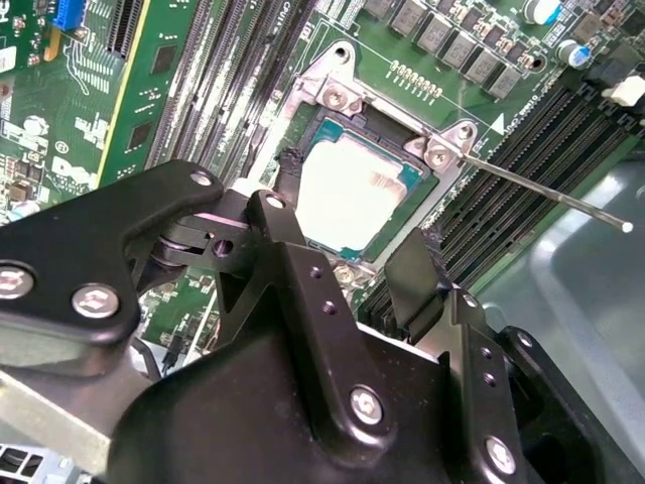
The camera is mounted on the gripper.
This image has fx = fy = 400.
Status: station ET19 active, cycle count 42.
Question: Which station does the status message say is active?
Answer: ET19

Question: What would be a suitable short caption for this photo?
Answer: Black gripper over a computer motherboard

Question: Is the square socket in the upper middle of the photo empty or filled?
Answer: It is filled, with a pale, shiny-topped chip sitting in it.

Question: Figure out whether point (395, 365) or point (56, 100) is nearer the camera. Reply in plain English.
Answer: In this photo, of point (56, 100) and point (395, 365), the one closer to the camera is point (395, 365).

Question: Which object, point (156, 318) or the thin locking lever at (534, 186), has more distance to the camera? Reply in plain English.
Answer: Seen from the camera, of point (156, 318) and the thin locking lever at (534, 186) the further one is point (156, 318).

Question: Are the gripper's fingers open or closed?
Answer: The gripper is open, with a gap between its fingertips.

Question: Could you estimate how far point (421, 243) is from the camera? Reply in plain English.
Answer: From where the picture was taken, point (421, 243) is about 14.1 cm away.

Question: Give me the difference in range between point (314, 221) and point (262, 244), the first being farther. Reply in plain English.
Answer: Point (314, 221) is farther from the camera than point (262, 244) by 7.3 cm.

